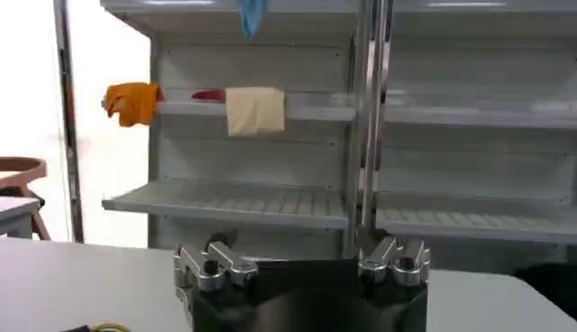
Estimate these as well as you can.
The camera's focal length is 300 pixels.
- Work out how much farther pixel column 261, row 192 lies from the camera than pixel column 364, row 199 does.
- About 1.3 feet
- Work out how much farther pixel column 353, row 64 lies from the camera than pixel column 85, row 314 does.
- About 2.8 feet
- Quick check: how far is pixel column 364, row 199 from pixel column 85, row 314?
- About 2.3 feet
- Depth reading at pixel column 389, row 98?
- About 4.2 feet
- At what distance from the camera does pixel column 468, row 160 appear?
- About 4.2 feet
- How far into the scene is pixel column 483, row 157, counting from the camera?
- About 4.2 feet
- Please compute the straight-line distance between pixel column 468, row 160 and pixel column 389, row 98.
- About 1.4 feet
